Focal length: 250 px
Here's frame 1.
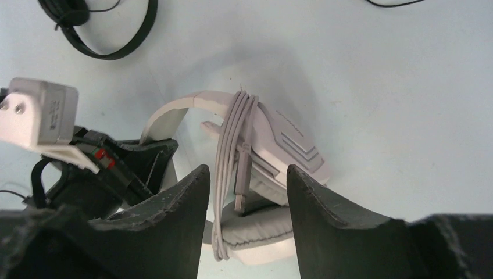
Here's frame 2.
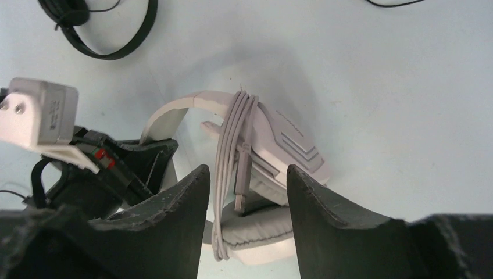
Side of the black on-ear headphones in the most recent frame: left.
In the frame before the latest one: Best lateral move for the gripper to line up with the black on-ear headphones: left.
